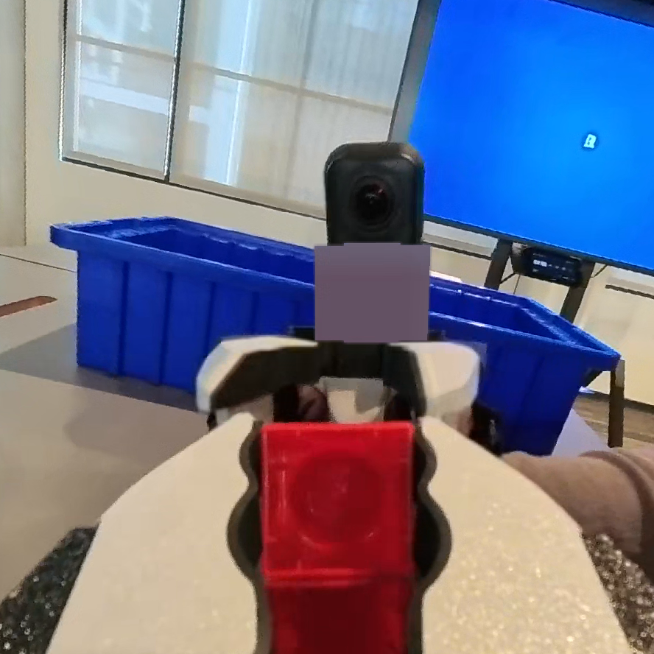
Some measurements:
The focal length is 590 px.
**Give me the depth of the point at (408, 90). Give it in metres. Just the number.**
2.782

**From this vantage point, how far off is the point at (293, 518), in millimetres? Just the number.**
115

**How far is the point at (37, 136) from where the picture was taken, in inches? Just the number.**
167.7

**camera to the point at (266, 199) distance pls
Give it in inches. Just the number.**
169.0

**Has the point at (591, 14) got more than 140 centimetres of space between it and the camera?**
Yes

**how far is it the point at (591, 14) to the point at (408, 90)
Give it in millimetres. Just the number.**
758

